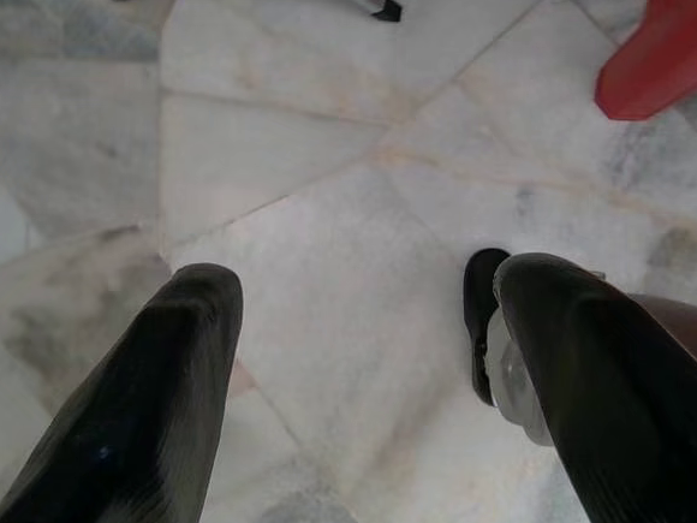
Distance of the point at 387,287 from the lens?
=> 65.0 centimeters
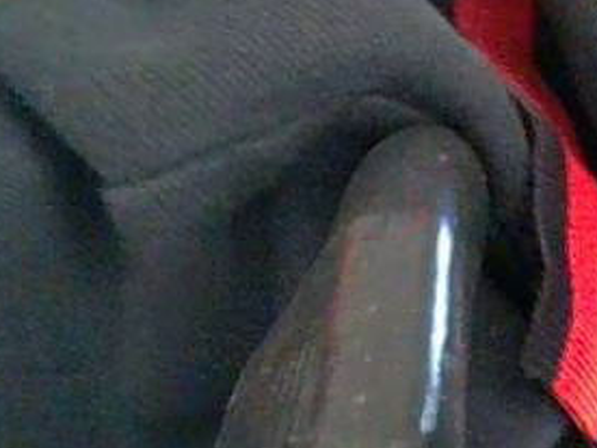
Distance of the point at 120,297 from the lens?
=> 9.9 centimeters
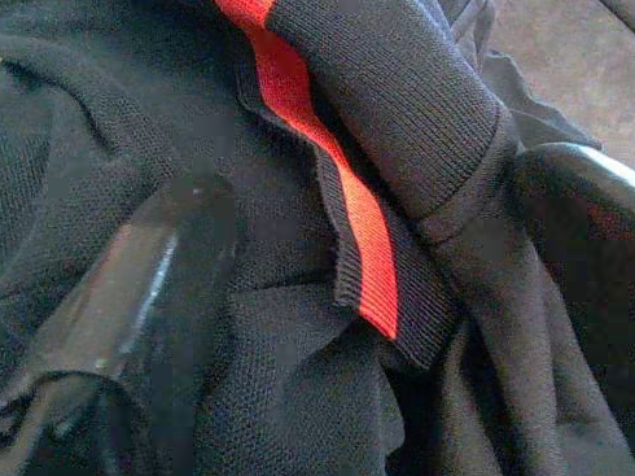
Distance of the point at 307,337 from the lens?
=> 9.0 centimeters
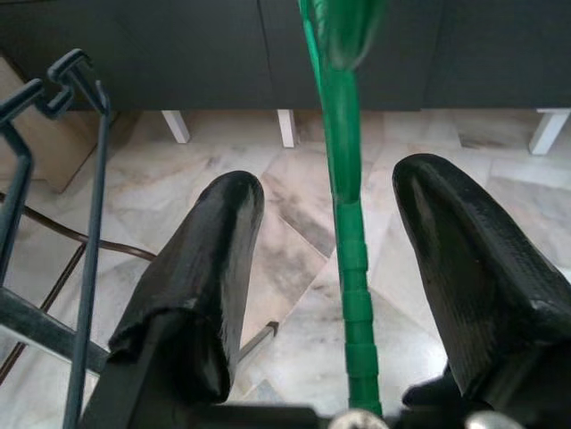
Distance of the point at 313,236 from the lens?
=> 98.4 centimeters
